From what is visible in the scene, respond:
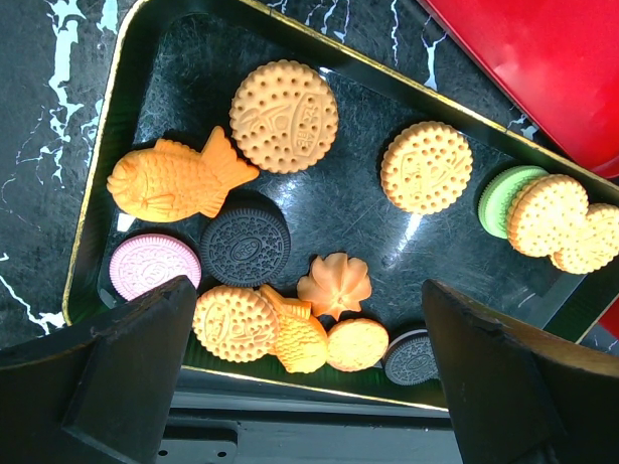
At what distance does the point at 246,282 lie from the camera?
0.670 ft

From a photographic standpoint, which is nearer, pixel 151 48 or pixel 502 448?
pixel 502 448

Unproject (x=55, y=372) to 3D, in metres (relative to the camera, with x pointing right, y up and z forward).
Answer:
(-0.043, -0.024, 0.066)

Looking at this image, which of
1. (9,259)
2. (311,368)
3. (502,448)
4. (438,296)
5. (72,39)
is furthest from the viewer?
(311,368)

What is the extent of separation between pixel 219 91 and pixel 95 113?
2.17 inches

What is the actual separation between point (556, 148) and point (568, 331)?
0.477 ft

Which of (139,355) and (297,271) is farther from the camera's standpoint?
(297,271)

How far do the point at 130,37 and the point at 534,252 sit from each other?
0.736 ft

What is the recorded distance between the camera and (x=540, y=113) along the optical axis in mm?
207

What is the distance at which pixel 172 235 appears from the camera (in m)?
0.202

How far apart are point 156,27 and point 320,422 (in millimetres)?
277

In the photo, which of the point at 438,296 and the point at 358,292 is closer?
the point at 438,296

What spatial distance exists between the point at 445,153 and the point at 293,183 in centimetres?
7.7

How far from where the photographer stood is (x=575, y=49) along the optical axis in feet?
0.638

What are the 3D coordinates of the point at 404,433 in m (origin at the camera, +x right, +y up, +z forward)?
(0.078, -0.166, 0.320)

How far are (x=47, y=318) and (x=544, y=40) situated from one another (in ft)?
0.970

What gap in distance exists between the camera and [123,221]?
0.195 meters

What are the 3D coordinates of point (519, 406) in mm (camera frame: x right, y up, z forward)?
(44, -37, 81)

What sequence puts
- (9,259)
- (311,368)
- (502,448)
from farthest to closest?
(311,368)
(9,259)
(502,448)

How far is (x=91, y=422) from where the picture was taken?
0.077 m

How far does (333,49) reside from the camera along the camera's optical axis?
0.157 metres

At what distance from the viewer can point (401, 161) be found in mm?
191

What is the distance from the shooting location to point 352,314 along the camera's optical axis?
24.7cm
